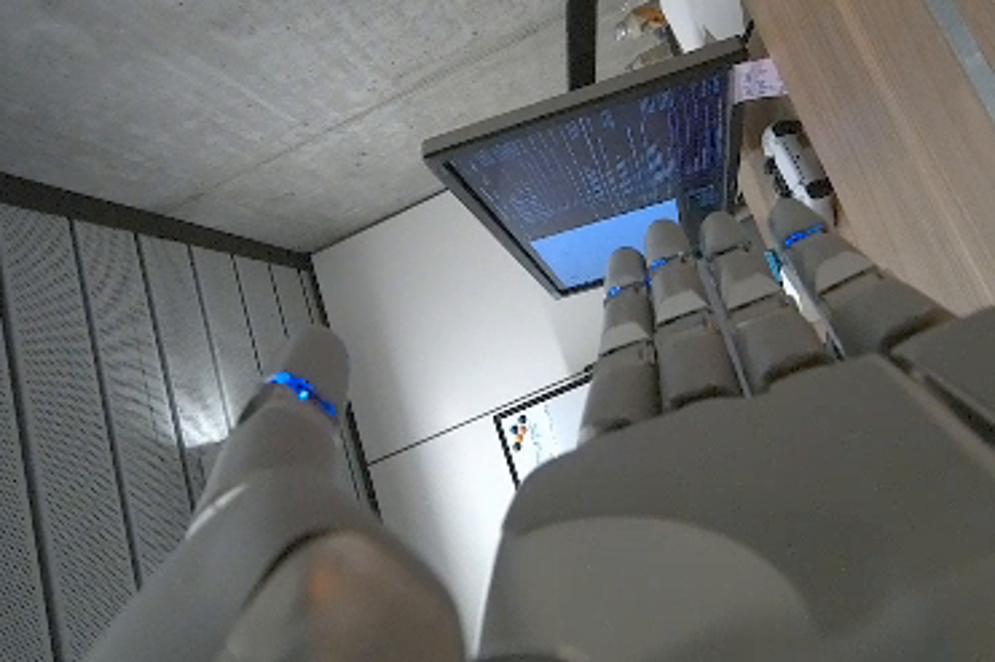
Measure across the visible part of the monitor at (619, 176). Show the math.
True span ≈ 36.3 cm
Edge pixels: (483, 223), (737, 136)
Apparent span = sqrt((737 - 483)^2 + (223 - 136)^2) = 268 px
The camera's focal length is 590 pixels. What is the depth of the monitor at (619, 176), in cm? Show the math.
Depth = focal length * true span / apparent span = 590 * 36.3 / 268 = 79.9 cm
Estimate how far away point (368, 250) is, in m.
2.532
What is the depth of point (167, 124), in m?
1.505
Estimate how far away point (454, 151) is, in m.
0.666
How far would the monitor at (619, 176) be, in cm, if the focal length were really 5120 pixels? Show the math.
Depth = focal length * true span / apparent span = 5120 * 36.3 / 268 = 693.5 cm
